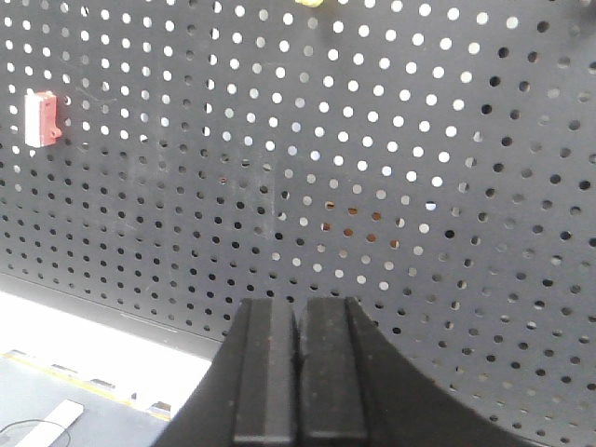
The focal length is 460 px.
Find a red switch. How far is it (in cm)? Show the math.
Location: (40, 119)
Edge pixels: (43, 91), (43, 146)
Size in the image = 146 - 91 = 55 px
True size: about 4.0 cm
Depth = focal length * true size / size in the image = 460 * 4.0 / 55 = 33.5 cm
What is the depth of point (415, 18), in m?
0.272
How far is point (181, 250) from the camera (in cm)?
36.0
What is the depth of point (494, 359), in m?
0.325
